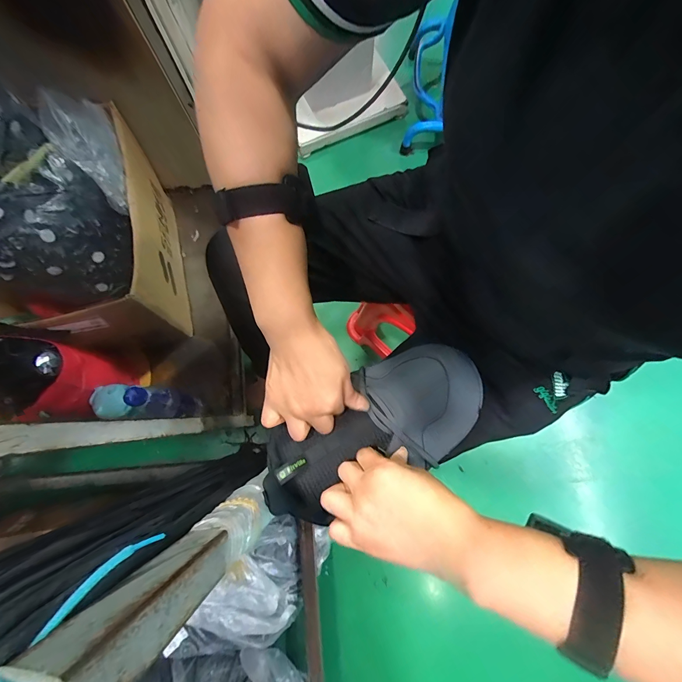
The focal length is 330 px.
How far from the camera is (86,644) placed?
125 mm

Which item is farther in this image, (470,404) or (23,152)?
(23,152)

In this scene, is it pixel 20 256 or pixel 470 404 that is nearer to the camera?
pixel 470 404

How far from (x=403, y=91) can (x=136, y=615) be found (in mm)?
1248

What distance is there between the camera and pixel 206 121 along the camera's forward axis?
0.210 metres

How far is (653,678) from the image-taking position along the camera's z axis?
0.561ft

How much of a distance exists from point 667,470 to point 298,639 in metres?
0.903

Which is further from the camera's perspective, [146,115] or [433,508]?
[146,115]

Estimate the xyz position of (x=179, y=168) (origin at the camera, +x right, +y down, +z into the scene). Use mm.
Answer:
(-386, -413, 785)

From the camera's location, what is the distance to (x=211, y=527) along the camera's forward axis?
25.4cm

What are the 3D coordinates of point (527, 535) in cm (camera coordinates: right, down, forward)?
(12.7, 13.3, 22.4)

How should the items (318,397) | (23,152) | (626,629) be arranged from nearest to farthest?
(626,629) → (318,397) → (23,152)

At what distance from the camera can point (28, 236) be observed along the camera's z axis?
0.482 metres

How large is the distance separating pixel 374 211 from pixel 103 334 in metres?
0.531

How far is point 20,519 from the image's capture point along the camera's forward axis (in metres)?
0.728

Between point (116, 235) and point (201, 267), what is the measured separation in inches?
9.26

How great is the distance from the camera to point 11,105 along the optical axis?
48.6 centimetres

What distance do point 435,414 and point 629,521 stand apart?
0.754m

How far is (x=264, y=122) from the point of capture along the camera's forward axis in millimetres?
225

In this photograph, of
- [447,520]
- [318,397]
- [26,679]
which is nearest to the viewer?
[26,679]

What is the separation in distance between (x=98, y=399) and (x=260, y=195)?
1.674ft

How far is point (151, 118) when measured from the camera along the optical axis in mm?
638

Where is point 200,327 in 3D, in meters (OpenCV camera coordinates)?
(-0.338, -0.033, 0.790)
